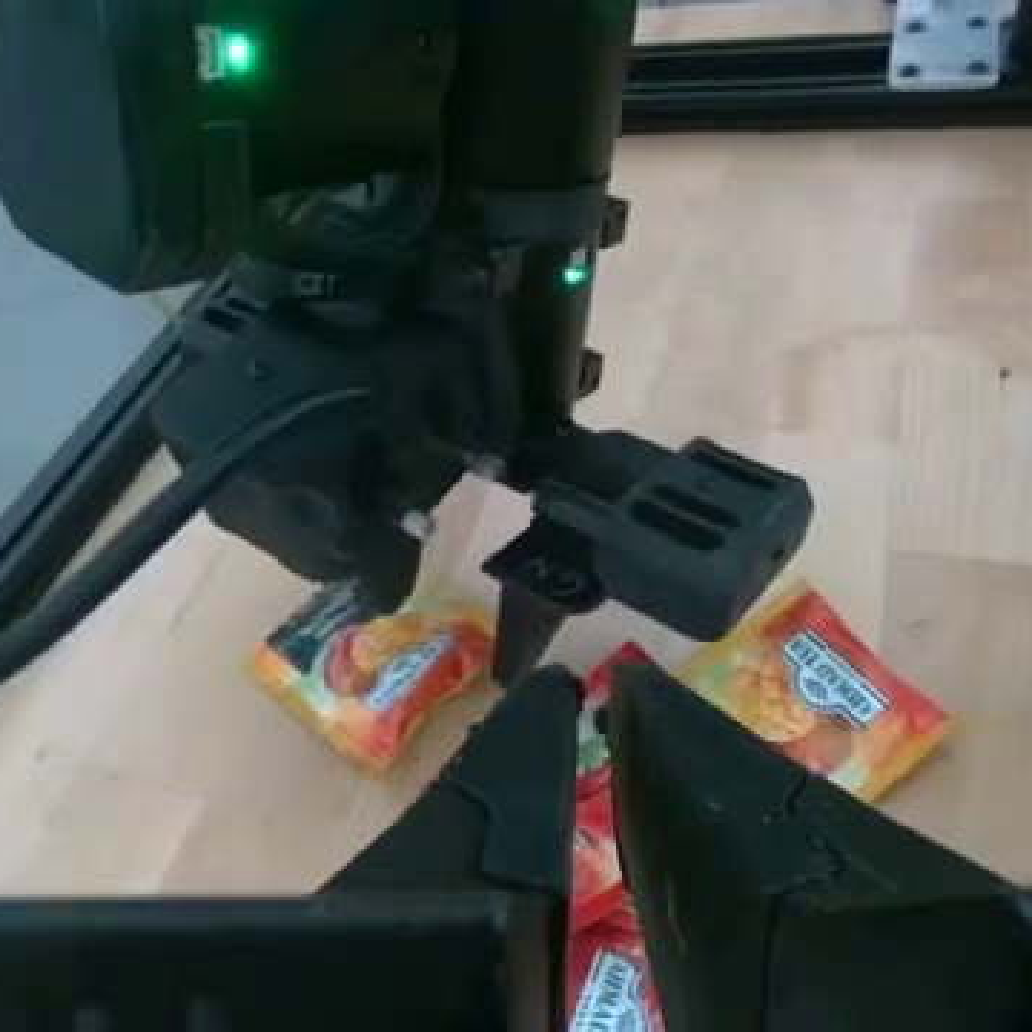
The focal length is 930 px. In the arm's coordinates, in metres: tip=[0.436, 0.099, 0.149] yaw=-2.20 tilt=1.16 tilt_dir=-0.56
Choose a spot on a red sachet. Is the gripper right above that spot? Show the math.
Red sachet: pixel (614, 973)
Spot straight below the gripper: below the image
Gap right in the image ≈ -0.004 m
Gap up in the image ≈ 0.018 m
Image right, in the arm's axes = (cos(yaw), sin(yaw)) = (cos(-2.20), sin(-2.20)) = (-0.589, -0.808)
Image up, in the arm's axes = (-sin(yaw), cos(yaw)) = (0.808, -0.589)
Move = gap right × image right + gap up × image up = -0.004 × (-0.589, -0.808) + 0.018 × (0.808, -0.589) = (0.017, -0.007) m
Target = tip + move = (0.436, 0.099) + (0.017, -0.007) = (0.453, 0.092) m
Distance to move = √(0.017² + (-0.007)²) = 0.018 m
Lined up (within 0.02 m)? 0.018 < 0.02, so yes
